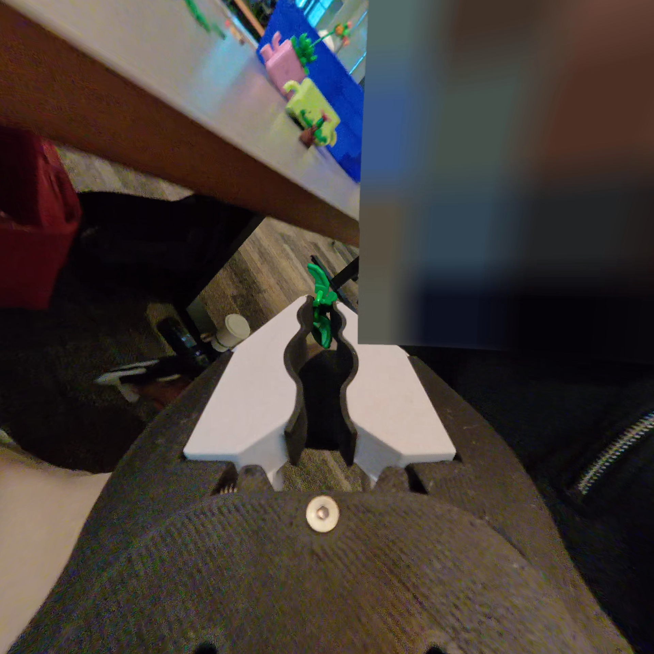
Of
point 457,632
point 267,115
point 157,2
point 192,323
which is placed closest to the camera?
point 457,632

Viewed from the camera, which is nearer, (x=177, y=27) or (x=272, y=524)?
(x=272, y=524)

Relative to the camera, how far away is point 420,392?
0.262 ft

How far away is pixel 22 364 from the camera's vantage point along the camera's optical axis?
0.544 meters

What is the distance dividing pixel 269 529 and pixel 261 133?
8.48 inches

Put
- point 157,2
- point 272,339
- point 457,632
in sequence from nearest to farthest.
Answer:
1. point 457,632
2. point 272,339
3. point 157,2

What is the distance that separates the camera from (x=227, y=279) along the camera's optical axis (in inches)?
46.82

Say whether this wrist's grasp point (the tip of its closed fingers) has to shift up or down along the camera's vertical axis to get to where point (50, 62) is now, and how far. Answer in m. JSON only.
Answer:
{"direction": "up", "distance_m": 0.058}

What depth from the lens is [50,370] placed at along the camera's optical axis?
0.572 metres

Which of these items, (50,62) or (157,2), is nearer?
(50,62)

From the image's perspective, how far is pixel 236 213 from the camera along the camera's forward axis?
0.726m

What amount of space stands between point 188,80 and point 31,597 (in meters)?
0.235

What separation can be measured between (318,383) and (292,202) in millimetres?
261

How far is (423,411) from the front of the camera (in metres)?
0.074

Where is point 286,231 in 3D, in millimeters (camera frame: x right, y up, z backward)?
(-301, 713, -2046)

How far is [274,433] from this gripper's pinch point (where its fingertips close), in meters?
0.095

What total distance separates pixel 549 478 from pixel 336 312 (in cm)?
18.9

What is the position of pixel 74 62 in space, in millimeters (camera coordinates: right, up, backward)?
(-72, 75, -78)

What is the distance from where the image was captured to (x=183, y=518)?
4.9 centimetres

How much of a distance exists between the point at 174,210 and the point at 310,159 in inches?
21.81

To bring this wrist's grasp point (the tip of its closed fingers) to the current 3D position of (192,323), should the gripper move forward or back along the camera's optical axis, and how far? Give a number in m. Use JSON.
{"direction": "forward", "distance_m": 0.737}

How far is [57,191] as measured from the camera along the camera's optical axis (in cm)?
53.7

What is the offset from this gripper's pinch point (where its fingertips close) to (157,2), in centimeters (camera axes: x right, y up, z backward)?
(-10.7, 19.0, -2.0)

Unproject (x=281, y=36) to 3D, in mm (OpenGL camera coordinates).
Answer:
(-82, 526, -498)

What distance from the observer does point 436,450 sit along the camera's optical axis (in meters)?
0.065

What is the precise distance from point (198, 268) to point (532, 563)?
908 millimetres

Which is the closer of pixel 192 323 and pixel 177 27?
pixel 177 27
